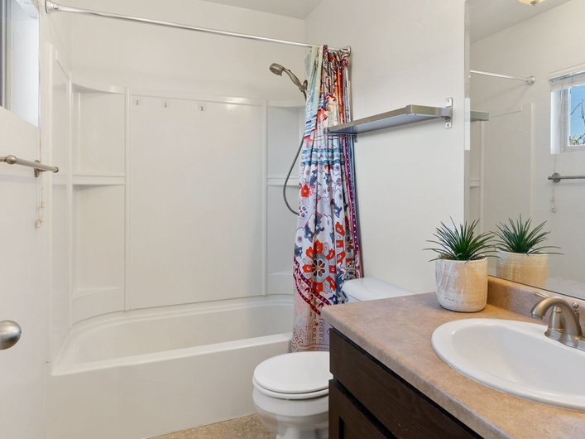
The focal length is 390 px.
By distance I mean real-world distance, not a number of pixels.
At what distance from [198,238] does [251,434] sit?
1.26 meters

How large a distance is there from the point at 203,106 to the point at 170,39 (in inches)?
18.7

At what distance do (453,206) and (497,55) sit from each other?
0.56 meters

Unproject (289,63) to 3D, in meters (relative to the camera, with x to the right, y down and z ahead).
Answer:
(-0.02, -1.17, 2.85)

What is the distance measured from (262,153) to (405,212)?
4.46 feet

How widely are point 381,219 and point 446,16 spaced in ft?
3.12

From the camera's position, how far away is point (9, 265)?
4.37 ft

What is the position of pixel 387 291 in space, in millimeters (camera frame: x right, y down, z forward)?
(443, 327, 1784)

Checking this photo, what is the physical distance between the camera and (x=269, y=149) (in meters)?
2.83

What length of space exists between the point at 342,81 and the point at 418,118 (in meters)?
0.74

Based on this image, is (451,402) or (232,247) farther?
(232,247)

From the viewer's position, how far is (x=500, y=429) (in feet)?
2.02

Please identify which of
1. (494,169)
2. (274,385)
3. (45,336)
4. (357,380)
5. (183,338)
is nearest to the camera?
(357,380)

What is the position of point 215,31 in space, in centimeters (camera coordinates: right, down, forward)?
(-40, -99, 203)

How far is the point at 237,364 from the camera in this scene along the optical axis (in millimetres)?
2104

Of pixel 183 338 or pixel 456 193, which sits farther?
pixel 183 338

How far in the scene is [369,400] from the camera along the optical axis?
0.99m

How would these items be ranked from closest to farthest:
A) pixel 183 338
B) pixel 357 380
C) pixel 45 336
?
pixel 357 380
pixel 45 336
pixel 183 338

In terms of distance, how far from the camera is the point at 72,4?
2355mm

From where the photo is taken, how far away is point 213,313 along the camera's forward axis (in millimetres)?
2746

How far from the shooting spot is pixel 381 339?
3.25ft

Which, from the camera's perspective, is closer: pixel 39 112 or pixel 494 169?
pixel 494 169

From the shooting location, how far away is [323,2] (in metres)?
2.51
